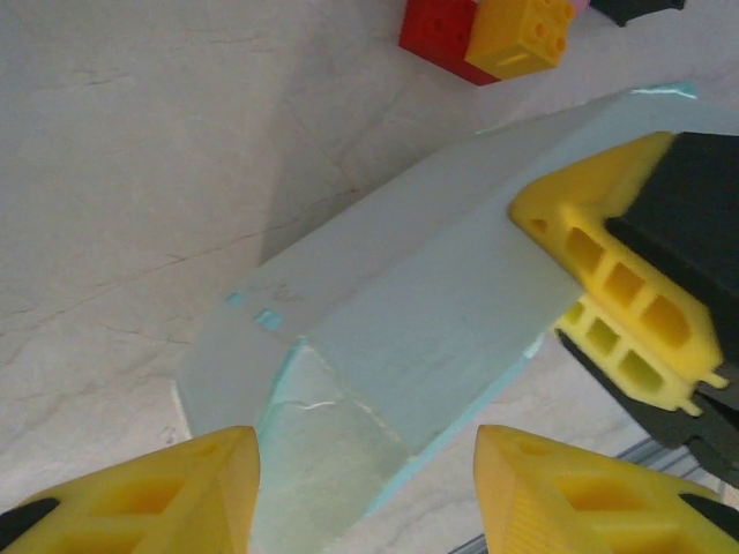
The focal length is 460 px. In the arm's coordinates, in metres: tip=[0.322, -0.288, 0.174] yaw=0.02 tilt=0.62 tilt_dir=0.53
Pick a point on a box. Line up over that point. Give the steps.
Box: at (393, 335)
Spot straight below the gripper: (344, 430)
Error right in the picture ≈ 0.015 m
Error up in the picture ≈ 0.019 m
Picture right, in the arm's axes = (cos(yaw), sin(yaw)) = (cos(0.02), sin(0.02)) = (1.000, 0.020)
Picture up, in the arm's axes = (-sin(yaw), cos(yaw)) = (-0.020, 1.000)
Move = error right × picture right + error up × picture up = 0.015 × (1.000, 0.020) + 0.019 × (-0.020, 1.000) = (0.015, 0.019) m
Goal = tip + move = (0.322, -0.288) + (0.015, 0.019) = (0.337, -0.269) m
Length of the move = √(0.015² + 0.019²) = 0.024 m
Lined up before moving (within 0.02 m)? 0.024 ≥ 0.02, so no
